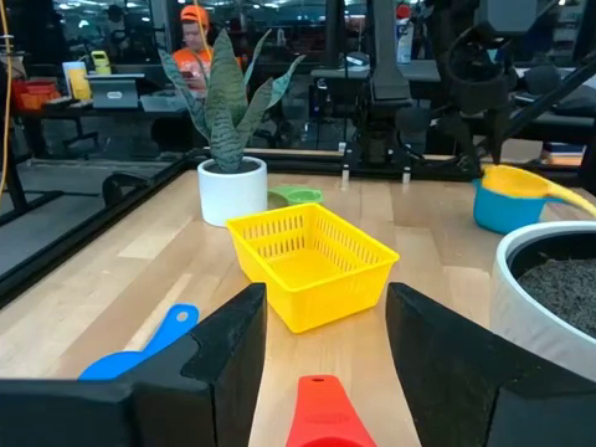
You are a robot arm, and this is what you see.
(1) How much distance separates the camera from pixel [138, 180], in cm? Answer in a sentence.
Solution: From where the picture was taken, pixel [138, 180] is about 64.9 centimetres away.
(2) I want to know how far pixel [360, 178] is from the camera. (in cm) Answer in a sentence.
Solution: The z-distance from the camera to pixel [360, 178] is 73.5 centimetres.
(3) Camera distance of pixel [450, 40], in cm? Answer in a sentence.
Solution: The distance between the camera and pixel [450, 40] comes out to 46.6 centimetres.
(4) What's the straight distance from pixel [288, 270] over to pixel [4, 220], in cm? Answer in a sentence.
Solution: The direct distance between pixel [288, 270] and pixel [4, 220] works out to 298.9 centimetres.
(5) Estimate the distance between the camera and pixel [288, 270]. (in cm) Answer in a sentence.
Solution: In this image, the depth of pixel [288, 270] is roughly 44.5 centimetres.
